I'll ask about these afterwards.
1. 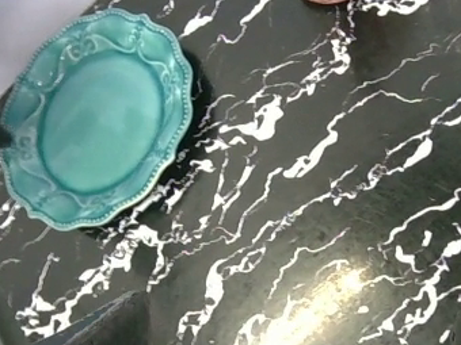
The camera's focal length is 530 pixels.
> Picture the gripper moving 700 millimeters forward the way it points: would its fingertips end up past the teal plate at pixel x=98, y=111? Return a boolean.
True
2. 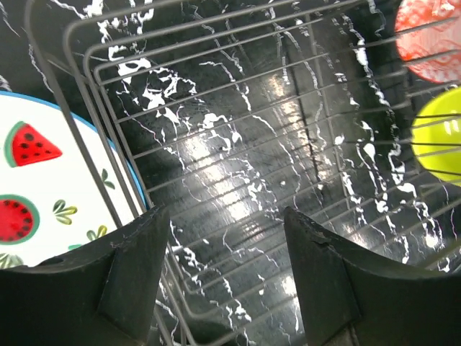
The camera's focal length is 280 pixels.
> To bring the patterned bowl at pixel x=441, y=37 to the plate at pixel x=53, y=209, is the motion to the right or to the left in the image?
Left
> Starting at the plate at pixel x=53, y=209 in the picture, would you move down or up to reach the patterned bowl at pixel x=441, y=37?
Up
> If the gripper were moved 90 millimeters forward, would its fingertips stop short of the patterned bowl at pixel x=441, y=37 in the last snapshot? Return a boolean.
True
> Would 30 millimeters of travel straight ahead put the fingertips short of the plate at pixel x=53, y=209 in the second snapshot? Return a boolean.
True
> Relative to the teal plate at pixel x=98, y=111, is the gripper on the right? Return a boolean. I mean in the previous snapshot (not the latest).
True
